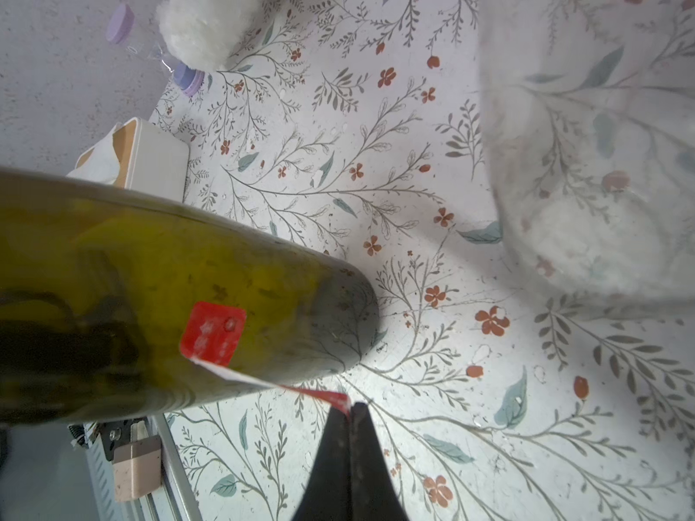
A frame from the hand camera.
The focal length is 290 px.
Check whether the distance from the camera to the point at (541, 486) exceeds 3 inches. True or false?

True.

How far does the point at (597, 220) lie from the point of view of this shot? Answer in a sentence.

It's about 6.1 inches away.

What's the depth of the point at (56, 503) in this frame? Tell me briefly.

Somewhere near 15.6 inches.

How far off is the point at (529, 93) from whoever took this picture? Tell me briefly.

About 7.3 inches.

Roughly how far is the point at (598, 364) from the point at (304, 305) in the actual scene? Tell me briefly.

~5.9 inches

From this vantage point, how far off is the point at (598, 364)? Tell me briefly.

Somewhere near 5.7 inches.

